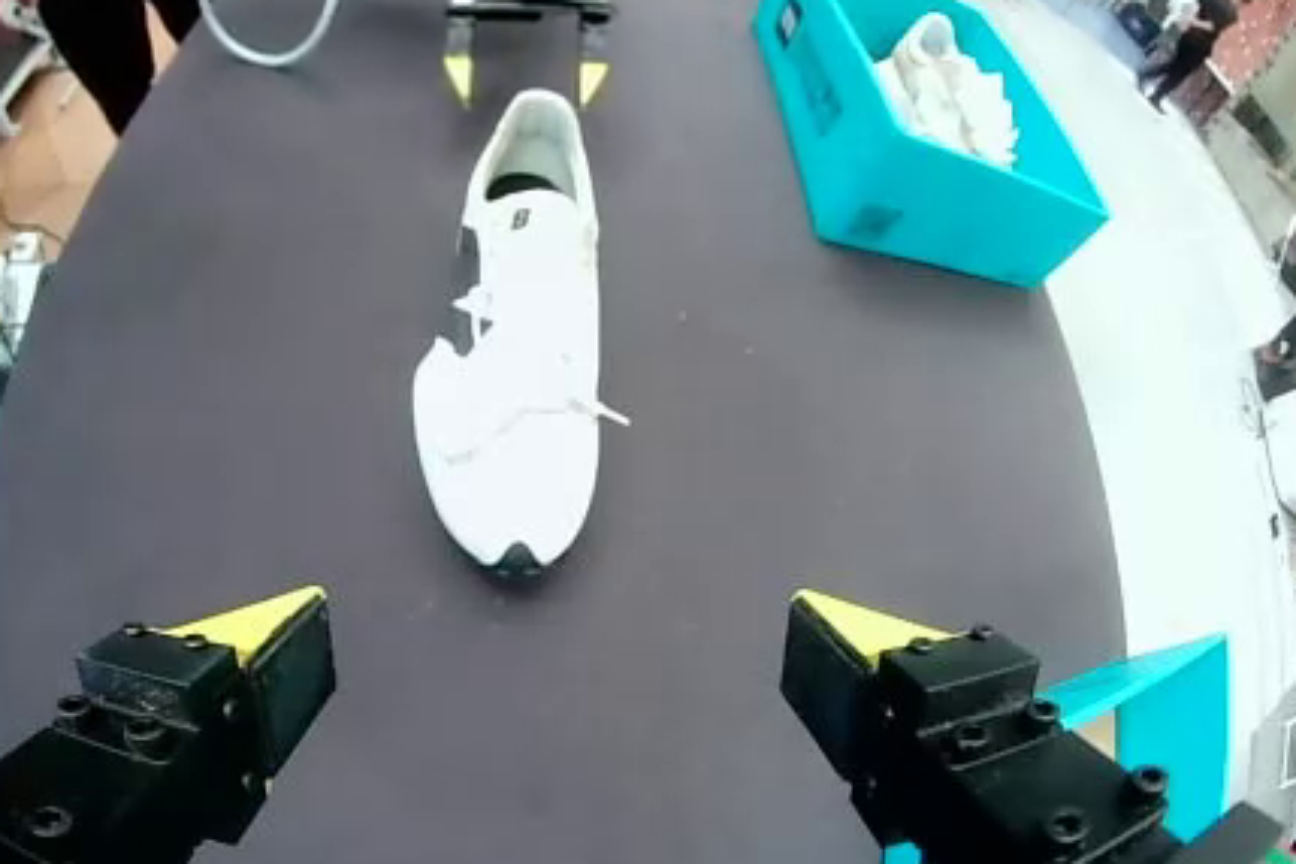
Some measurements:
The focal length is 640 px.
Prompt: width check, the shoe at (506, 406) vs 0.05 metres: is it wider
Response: yes

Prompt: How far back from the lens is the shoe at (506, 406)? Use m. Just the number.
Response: 0.330

